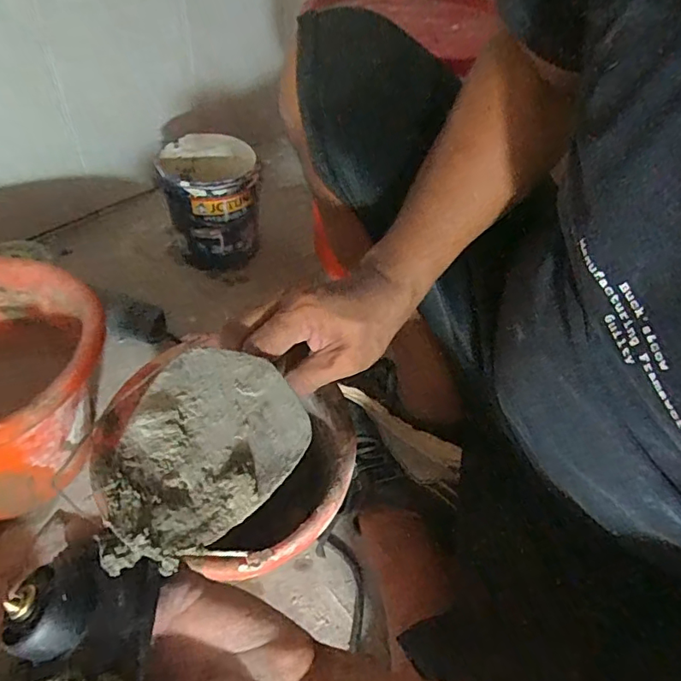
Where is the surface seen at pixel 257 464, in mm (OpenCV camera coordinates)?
(-47, 70, 299)

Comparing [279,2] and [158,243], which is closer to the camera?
[158,243]

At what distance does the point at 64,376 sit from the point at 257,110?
850mm

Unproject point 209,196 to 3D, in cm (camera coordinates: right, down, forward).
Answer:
(-19.7, -21.7, 79.0)

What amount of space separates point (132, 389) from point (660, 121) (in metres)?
0.48

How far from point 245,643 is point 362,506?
0.951ft

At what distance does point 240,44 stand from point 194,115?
200 millimetres

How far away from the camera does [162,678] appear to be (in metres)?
0.26

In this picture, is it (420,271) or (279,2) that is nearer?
(420,271)

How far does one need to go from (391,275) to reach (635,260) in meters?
0.19

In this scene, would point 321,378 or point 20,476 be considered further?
point 20,476

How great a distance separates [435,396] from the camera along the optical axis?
0.57 m

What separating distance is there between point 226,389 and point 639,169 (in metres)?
0.24

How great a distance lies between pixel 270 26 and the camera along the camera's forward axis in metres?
1.14

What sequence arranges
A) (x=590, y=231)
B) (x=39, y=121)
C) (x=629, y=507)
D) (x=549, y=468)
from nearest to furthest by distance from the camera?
(x=590, y=231), (x=629, y=507), (x=549, y=468), (x=39, y=121)

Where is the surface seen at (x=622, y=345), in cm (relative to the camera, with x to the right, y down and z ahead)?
(13.8, 0.2, 25.8)

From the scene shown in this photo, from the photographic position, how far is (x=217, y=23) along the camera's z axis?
1.05 meters

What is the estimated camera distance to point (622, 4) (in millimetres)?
311

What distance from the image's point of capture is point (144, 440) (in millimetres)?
277

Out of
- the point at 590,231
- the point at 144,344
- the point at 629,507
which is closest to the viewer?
the point at 590,231

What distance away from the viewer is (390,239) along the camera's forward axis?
434 mm

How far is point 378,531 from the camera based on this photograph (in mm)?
520

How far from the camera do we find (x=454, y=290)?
473mm
